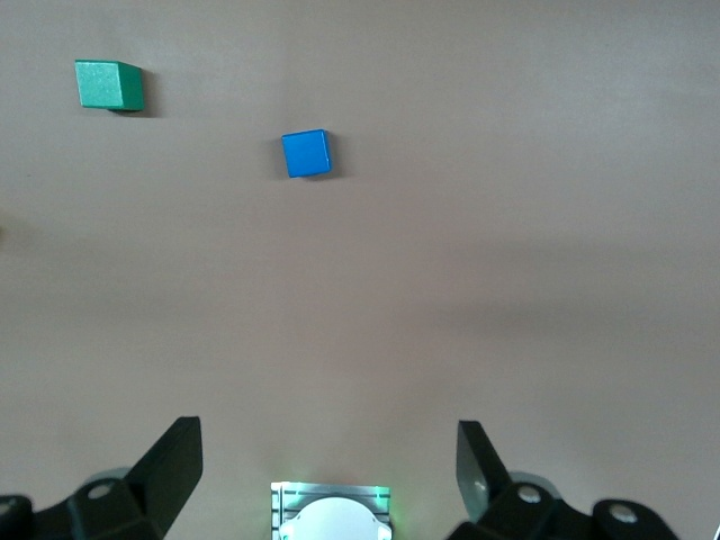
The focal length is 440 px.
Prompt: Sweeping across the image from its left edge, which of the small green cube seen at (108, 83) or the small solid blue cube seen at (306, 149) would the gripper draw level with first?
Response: the small green cube

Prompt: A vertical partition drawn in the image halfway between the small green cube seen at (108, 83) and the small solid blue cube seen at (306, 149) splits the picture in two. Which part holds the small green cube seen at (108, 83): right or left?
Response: left

